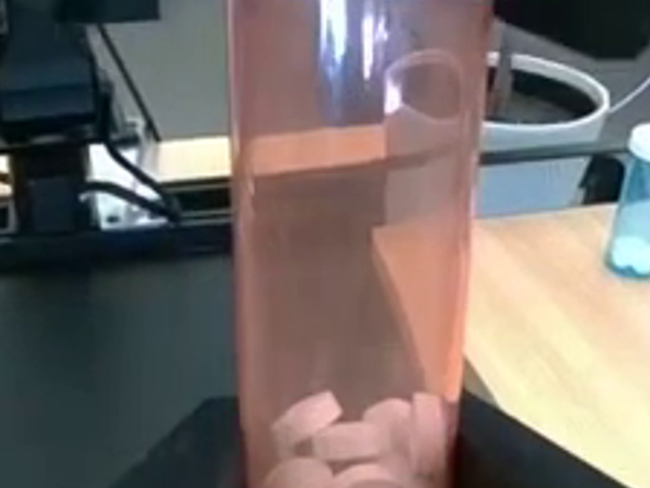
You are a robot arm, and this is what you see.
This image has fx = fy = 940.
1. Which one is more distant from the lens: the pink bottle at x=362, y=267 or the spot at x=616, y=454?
The spot at x=616, y=454 lies farther out.
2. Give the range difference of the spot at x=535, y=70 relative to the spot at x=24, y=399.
The spot at x=535, y=70 is farther by 11.9 centimeters.
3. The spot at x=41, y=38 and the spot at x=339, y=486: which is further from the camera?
The spot at x=41, y=38, I'd say.
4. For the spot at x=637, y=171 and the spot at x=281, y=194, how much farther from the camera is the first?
About 30.3 centimeters further away.
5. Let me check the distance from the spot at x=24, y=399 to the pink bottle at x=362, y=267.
They're about 48.8 centimeters apart.
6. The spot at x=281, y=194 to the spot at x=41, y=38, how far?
That's roughly 54.8 centimeters.
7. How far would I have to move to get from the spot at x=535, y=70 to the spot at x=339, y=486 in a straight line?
59.2 centimeters
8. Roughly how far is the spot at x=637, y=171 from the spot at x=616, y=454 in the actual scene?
Looks like 12.7 centimeters.
